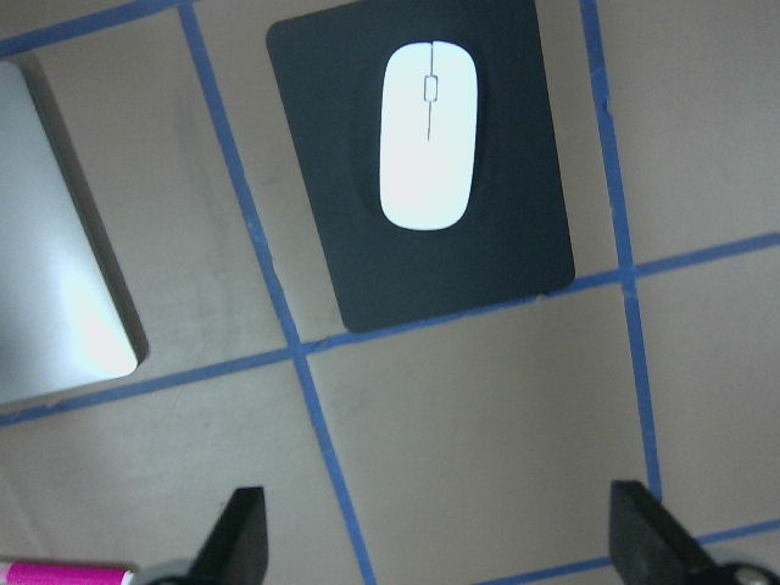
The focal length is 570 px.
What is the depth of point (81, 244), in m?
0.38
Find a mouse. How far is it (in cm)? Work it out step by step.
Pixel: (429, 88)
Edges: (424, 230), (431, 41)
Size in the image = sqrt((431 - 424)^2 + (230 - 41)^2) = 189 px
Real size ≈ 11.4 cm
Depth = focal length * real size / size in the image = 570 * 11.4 / 189 = 34.4 cm
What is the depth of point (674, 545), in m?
0.11
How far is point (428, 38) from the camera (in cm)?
35.0
